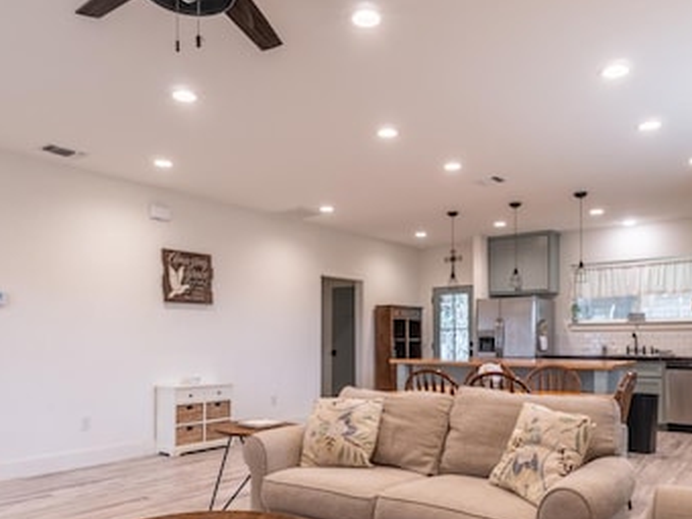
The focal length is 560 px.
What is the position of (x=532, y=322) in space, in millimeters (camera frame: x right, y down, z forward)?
(2620, 898, 7606)

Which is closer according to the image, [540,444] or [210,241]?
[540,444]

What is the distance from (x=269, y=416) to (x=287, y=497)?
169 inches

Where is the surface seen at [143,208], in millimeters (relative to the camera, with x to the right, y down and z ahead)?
(-2006, -472, 5913)

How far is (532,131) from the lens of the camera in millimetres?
4250

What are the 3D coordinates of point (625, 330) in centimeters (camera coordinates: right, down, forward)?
(388, 99, 741)

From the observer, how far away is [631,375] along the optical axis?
12.4ft

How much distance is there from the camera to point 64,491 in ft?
14.0

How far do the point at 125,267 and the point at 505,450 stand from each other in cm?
437

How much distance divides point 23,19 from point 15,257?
2537mm

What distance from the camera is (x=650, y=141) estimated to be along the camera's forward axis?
437 cm

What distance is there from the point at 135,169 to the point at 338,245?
3225 mm

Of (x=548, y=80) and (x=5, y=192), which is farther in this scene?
(x=5, y=192)

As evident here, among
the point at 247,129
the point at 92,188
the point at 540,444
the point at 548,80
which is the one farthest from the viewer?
the point at 92,188

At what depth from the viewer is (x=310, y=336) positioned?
7439 mm

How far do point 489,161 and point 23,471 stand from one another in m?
4.76

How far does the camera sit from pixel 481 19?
285cm

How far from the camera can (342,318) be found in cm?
911

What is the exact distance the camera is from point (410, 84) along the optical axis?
11.7 ft

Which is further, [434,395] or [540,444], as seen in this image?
[434,395]

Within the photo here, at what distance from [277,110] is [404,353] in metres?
5.52

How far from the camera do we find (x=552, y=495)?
1.86 metres

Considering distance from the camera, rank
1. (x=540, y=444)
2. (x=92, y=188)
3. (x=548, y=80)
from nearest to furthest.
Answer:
(x=540, y=444)
(x=548, y=80)
(x=92, y=188)
